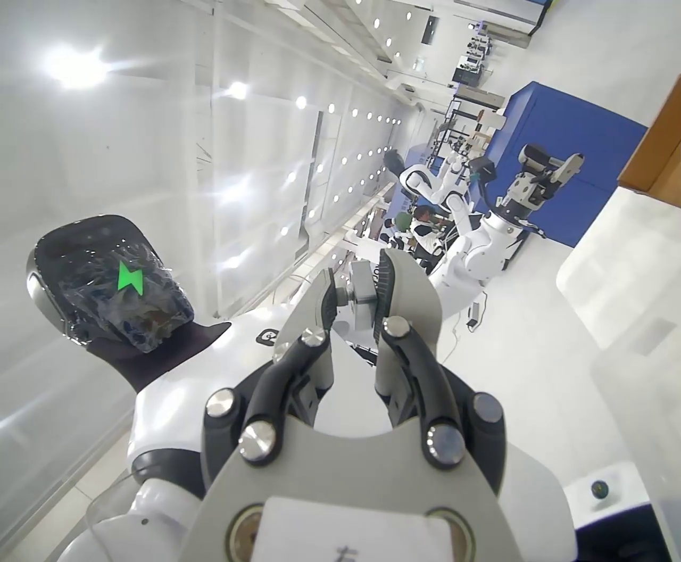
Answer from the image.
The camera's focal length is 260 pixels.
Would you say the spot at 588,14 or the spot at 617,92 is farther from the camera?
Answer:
the spot at 588,14
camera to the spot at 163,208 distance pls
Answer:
10.8 ft
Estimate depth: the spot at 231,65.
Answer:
10.8 ft
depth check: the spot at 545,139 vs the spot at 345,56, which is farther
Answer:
the spot at 345,56
